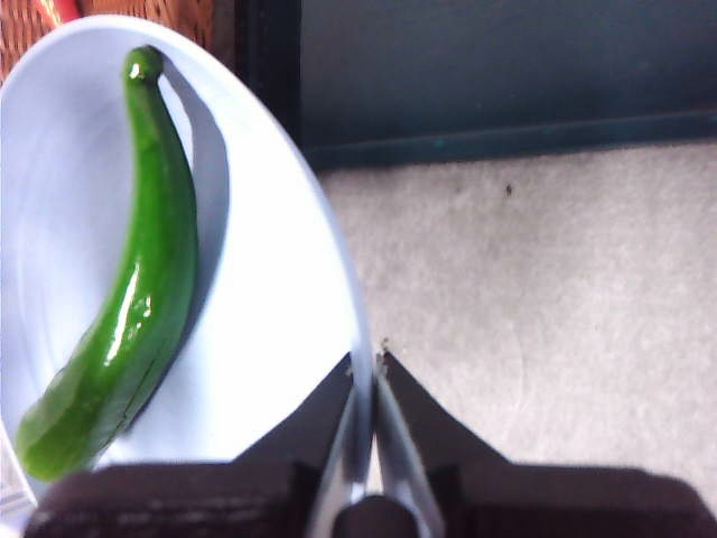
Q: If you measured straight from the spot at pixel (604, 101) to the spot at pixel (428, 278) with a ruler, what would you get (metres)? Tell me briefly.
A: approx 0.108 m
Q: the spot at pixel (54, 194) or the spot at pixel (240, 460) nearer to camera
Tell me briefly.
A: Pretty sure it's the spot at pixel (240, 460).
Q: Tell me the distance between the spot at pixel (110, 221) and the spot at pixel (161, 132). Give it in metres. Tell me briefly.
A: It comes to 0.060 m.
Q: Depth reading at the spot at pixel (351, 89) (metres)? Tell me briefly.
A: I'd estimate 0.263 m.
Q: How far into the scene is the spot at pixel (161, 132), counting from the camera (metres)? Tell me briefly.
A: That's 0.151 m.
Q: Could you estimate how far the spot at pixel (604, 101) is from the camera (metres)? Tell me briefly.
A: It's 0.206 m away.
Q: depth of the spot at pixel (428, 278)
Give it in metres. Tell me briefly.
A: It's roughly 0.251 m from the lens.
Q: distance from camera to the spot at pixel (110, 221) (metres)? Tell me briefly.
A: It's 0.193 m away.
